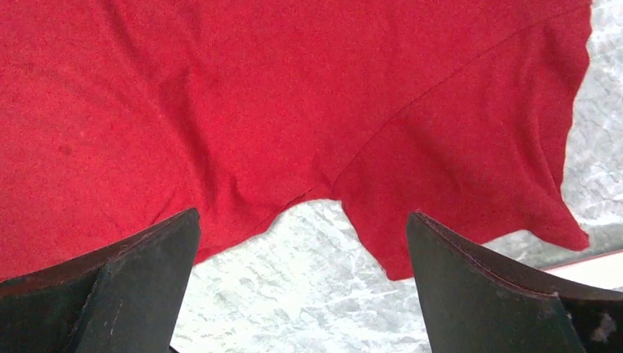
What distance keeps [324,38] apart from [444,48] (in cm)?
8.0

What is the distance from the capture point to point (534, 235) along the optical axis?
28.1cm

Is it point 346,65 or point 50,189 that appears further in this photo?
point 50,189

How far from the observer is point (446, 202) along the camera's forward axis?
0.885ft

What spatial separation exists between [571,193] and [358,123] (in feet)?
0.58

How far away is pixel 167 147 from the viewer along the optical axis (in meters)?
0.25

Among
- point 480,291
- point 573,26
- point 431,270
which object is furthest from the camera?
point 573,26

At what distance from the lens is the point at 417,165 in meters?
0.26

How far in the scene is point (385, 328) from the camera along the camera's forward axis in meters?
0.31

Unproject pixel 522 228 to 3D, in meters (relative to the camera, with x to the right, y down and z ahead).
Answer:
(0.166, 0.041, 0.276)

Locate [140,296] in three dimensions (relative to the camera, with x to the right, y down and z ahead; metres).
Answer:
(-0.048, 0.034, 0.101)

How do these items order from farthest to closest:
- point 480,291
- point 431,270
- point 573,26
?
point 573,26
point 431,270
point 480,291

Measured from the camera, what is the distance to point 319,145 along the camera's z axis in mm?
255

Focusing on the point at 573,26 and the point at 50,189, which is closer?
the point at 573,26

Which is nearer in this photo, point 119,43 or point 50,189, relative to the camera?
point 119,43

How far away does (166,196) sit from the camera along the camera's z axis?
262mm

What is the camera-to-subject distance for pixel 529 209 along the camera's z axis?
0.878ft

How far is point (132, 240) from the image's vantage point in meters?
0.11

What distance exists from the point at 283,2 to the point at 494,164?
0.19 m

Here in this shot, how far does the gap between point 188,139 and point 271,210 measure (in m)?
0.08

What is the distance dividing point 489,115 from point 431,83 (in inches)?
1.88

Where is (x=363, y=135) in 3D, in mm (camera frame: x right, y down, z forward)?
(37, -29, 253)

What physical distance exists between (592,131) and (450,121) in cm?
10.6
